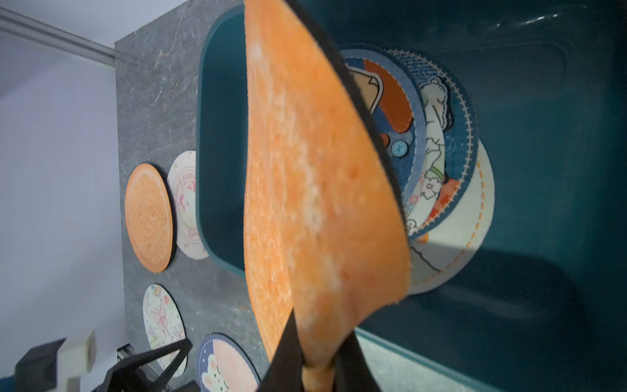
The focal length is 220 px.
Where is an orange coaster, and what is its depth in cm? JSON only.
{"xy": [147, 199], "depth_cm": 46.0}
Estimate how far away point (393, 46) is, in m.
0.200
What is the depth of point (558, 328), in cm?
14.8
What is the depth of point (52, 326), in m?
0.498
